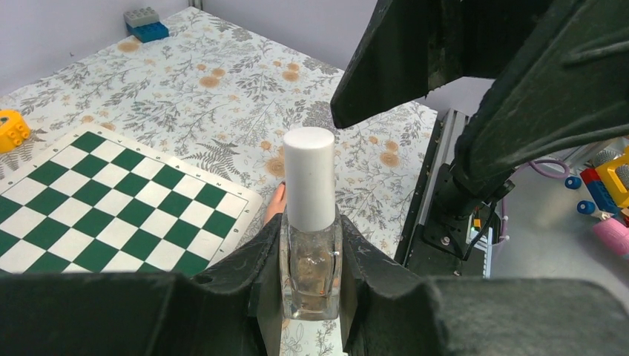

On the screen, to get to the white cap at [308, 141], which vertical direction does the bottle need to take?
up

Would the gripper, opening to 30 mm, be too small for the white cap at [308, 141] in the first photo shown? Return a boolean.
false

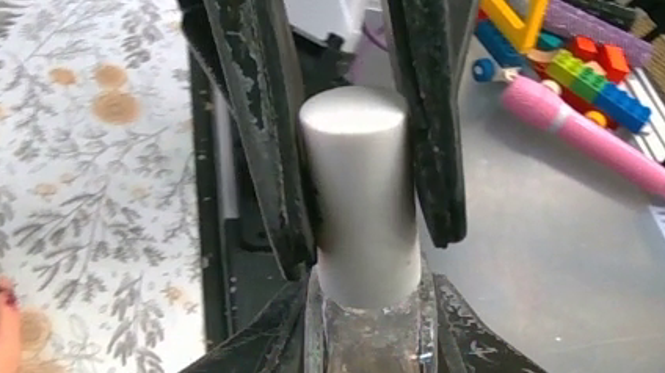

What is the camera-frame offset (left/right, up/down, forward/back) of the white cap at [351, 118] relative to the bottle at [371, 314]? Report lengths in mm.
left 2 mm, up 29 mm and back 11 mm

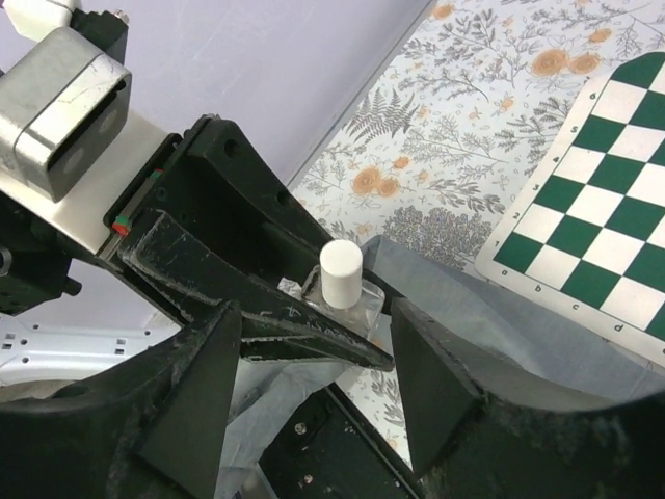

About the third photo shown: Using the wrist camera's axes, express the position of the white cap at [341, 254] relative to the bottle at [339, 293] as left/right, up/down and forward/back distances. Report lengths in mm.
right 0 mm, up 15 mm and back 10 mm

